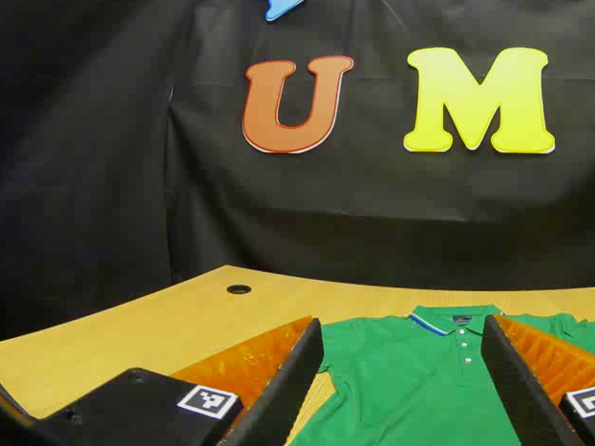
Report the depth value at the green polo shirt at 411,407. Use a full sentence.
=> Along the camera's viewing axis, the green polo shirt at 411,407 is 10.8 inches out.
Of the two, the spot at pixel 394,121 and the spot at pixel 271,382, which one is farther back? Use a full sentence.
=> Comparing how far the spot at pixel 394,121 and the spot at pixel 271,382 are from the camera, the farther is the spot at pixel 394,121.
For this image, is the camera closer to the spot at pixel 507,267 or not, when compared with the spot at pixel 238,201? Reply YES or NO.
=> YES
How far does the camera sit from the spot at pixel 265,16? Tell me briefly.
=> The depth of the spot at pixel 265,16 is 27.5 inches.
What's the distance from my viewpoint to the spot at pixel 260,91? Use a full sentence.
=> In this image, the depth of the spot at pixel 260,91 is roughly 28.2 inches.
